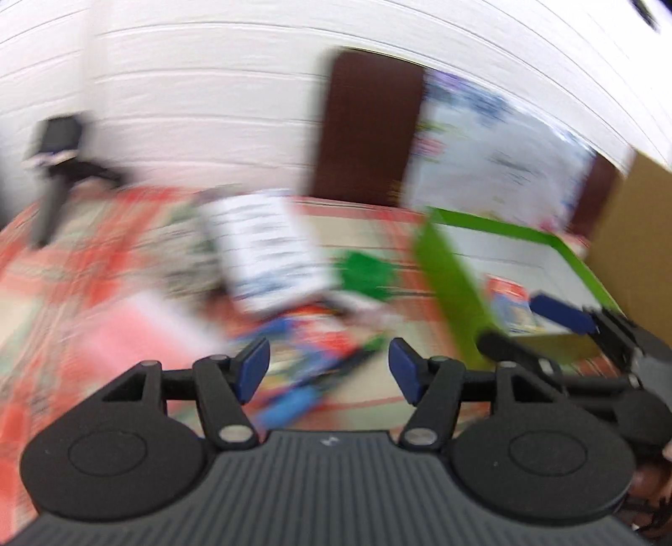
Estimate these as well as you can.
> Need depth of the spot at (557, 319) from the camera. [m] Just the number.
0.204
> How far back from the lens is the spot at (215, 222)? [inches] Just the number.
11.2
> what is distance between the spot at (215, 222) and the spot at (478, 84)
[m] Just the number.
0.473
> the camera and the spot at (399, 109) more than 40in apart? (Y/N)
N.
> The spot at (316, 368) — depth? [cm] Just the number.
23.4
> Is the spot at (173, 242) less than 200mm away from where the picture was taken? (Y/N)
N.
